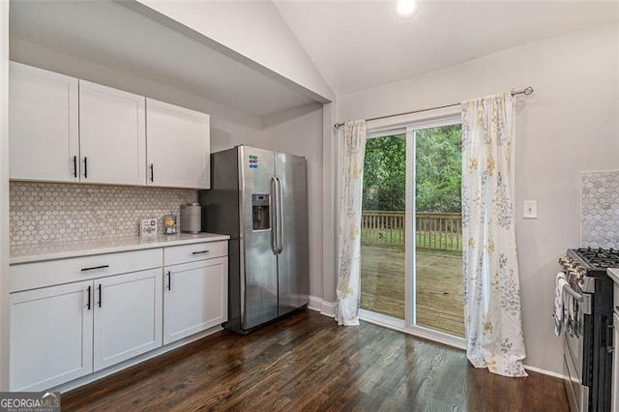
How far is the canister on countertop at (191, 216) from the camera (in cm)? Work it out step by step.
Edges: (190, 203), (191, 233)
True span ≈ 31.1 cm
Span in pixels = √((191 - 190)² + (233 - 203)²) = 30 px
Focal length ≈ 290 px
Depth = focal length × true span / span in pixels = 290 × 31.1 / 30 = 300.6 cm
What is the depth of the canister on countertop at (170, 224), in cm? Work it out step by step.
Edges: (170, 212), (170, 234)
True span ≈ 22.5 cm
Span in pixels = 234 - 212 = 22 px
Depth = focal length × true span / span in pixels = 290 × 22.5 / 22 = 296.6 cm
